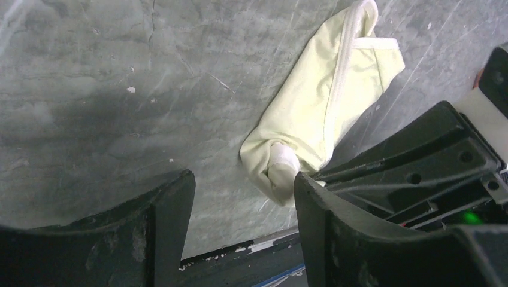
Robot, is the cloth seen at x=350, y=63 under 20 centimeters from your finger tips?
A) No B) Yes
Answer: B
